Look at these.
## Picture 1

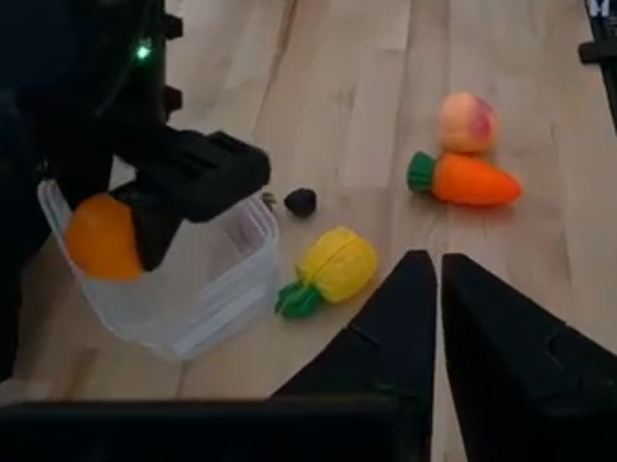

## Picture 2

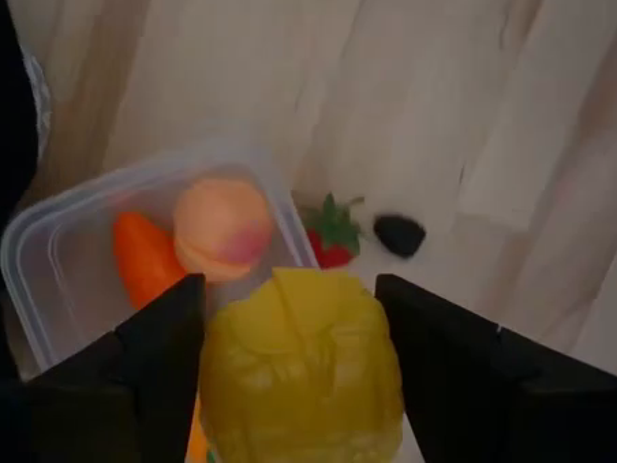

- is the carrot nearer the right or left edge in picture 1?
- Right
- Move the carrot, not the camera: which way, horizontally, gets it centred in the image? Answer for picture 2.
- Right
